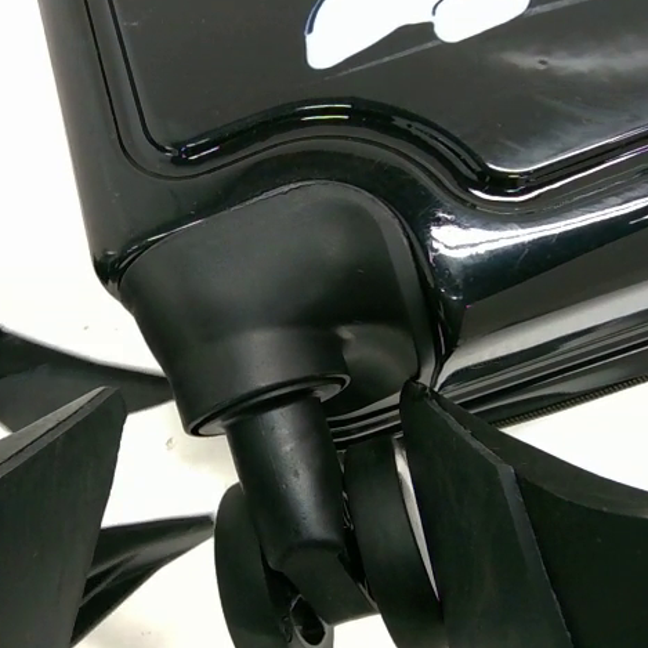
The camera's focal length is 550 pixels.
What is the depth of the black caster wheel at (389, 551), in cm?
12.1
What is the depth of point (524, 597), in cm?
7.5
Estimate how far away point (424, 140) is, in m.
0.12
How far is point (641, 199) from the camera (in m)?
0.11
